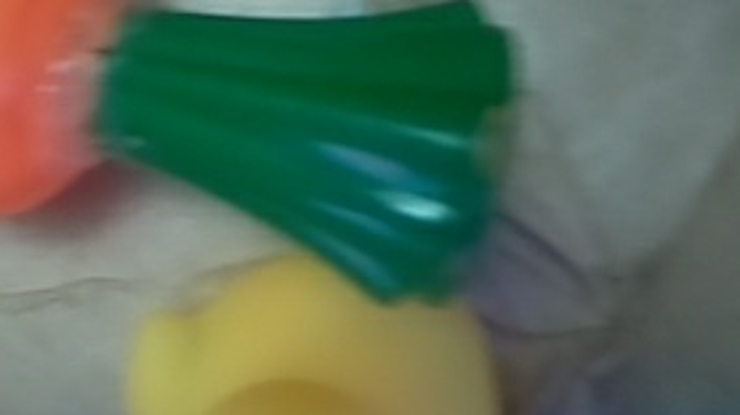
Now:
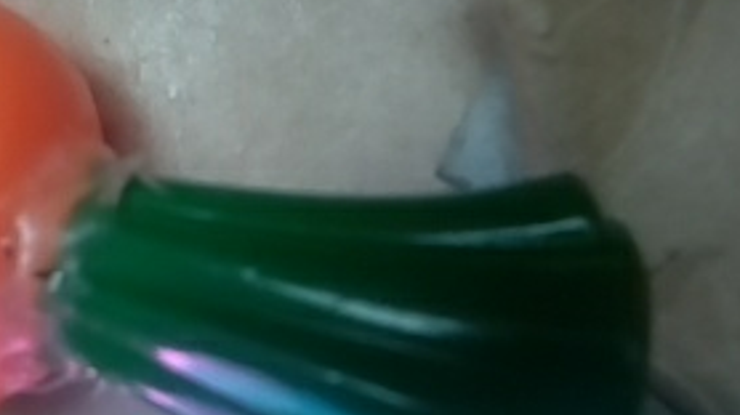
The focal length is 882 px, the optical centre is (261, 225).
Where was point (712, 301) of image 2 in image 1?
[524, 133]
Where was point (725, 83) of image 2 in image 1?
out of view
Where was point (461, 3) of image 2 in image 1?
out of view
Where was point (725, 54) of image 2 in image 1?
out of view
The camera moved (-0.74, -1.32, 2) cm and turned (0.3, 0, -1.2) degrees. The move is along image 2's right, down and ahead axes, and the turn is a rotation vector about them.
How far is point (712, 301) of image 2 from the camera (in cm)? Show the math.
Same point in image 1: (524, 133)
Lens distortion: too large to triangulate
Depth ≈ 6.2 cm
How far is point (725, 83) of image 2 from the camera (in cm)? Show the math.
Same point in image 1: out of view, so can't triangulate
Depth ≈ 6.1 cm
